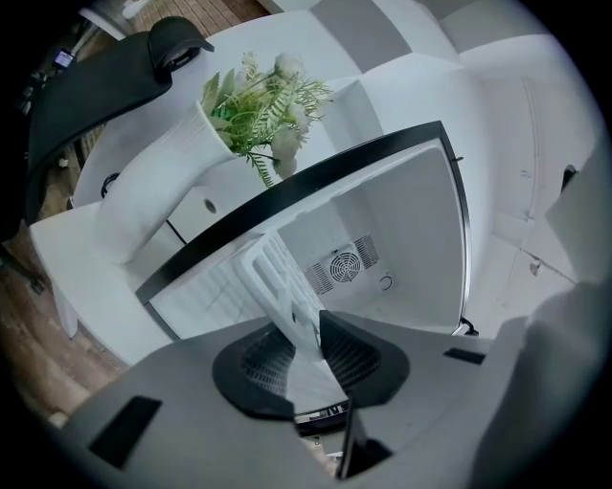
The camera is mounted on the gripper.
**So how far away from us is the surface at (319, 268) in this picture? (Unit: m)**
0.348 m

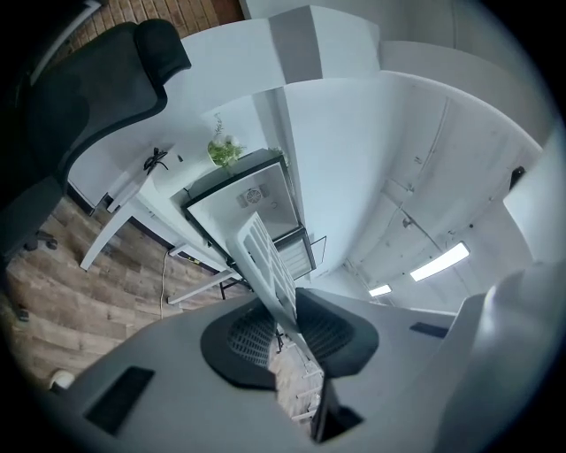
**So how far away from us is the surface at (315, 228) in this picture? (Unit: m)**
1.835 m

